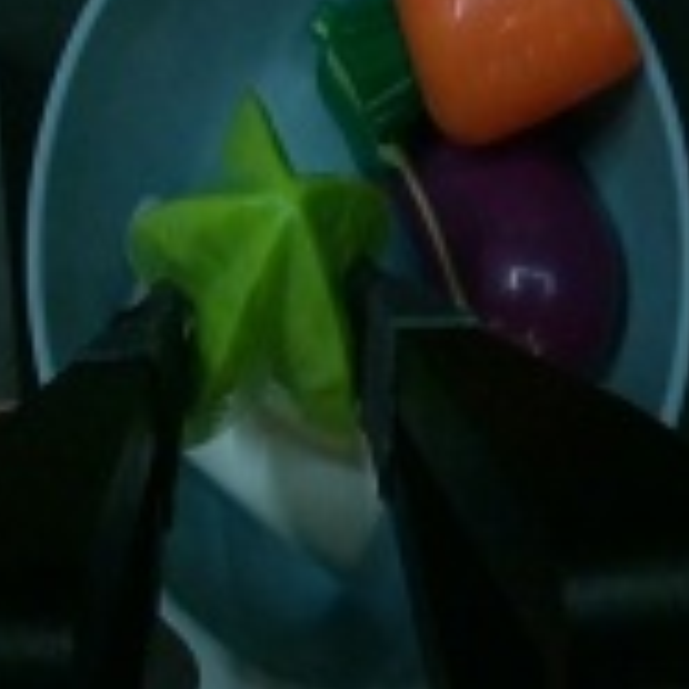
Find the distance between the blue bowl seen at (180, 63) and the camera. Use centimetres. 19.5 centimetres
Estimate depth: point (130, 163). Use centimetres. 19.2 centimetres
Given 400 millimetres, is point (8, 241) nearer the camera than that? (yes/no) yes
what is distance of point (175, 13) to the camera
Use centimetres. 18.6 centimetres
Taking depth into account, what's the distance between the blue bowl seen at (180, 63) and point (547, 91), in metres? 0.081 metres
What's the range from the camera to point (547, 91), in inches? 6.7 inches
